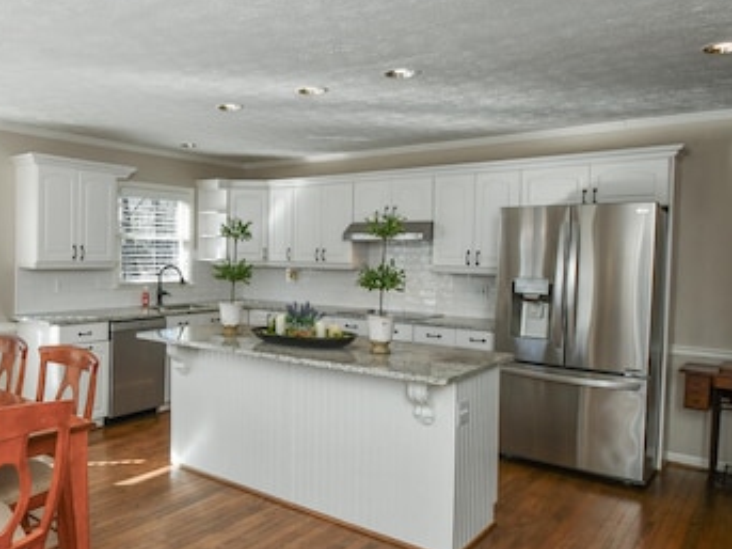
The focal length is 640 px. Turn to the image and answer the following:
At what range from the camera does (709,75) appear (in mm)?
4009

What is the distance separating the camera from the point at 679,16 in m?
2.96

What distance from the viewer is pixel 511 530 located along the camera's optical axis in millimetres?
3805

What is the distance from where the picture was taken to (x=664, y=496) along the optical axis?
4562 millimetres

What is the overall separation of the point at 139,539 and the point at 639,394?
333 centimetres

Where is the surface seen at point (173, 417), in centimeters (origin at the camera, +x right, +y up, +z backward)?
(-137, -101, -435)

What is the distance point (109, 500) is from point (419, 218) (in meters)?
3.55

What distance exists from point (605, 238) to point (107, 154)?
4.28 metres

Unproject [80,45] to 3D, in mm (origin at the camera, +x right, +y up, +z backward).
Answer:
(-1418, 1137, -2915)

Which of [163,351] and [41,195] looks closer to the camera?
[41,195]

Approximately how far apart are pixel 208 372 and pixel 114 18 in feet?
7.68

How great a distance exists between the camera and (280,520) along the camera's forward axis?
3.65 meters

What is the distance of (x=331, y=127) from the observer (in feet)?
17.2

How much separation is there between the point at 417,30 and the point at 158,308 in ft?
13.2

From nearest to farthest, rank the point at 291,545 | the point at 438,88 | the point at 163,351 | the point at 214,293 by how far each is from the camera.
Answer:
1. the point at 291,545
2. the point at 438,88
3. the point at 163,351
4. the point at 214,293

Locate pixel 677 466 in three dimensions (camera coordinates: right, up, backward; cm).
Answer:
(218, -138, -521)

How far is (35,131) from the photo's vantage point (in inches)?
196

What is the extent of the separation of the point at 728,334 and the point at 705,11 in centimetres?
286

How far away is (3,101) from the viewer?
4.00 meters

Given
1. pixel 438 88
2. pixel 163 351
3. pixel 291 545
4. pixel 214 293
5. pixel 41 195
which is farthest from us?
pixel 214 293

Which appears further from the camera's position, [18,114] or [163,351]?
[163,351]

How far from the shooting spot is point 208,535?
337cm

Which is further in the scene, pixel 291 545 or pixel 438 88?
pixel 438 88
